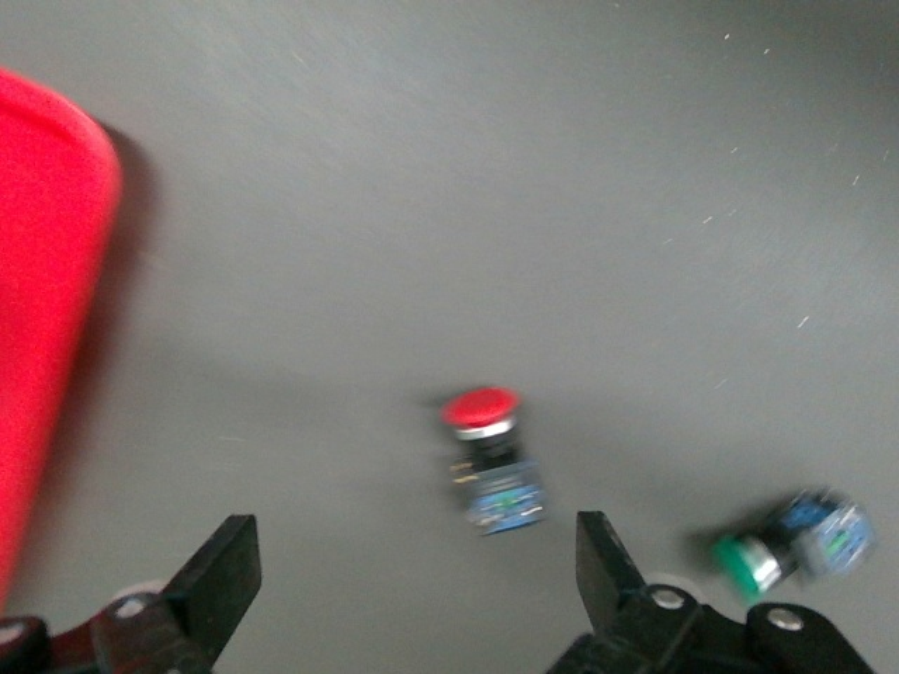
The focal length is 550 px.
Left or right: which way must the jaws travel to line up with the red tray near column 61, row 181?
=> left
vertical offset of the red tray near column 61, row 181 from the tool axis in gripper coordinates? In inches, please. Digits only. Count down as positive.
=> -5.5
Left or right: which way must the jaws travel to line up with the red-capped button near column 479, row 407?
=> right
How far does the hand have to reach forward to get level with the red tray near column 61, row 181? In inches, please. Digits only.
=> 5.7
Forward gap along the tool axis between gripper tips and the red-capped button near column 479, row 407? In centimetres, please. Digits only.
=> 14.0
